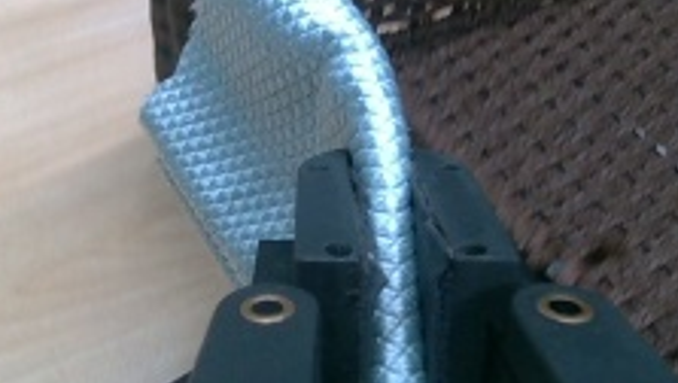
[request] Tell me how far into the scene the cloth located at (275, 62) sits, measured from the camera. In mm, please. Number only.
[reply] 129
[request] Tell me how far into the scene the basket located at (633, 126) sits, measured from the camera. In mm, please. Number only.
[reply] 303
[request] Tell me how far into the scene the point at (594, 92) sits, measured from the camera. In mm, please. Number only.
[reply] 313
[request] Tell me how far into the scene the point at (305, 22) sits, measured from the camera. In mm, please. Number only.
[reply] 113
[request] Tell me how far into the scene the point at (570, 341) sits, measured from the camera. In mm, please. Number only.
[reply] 68
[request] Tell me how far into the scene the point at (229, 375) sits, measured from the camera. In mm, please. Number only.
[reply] 62
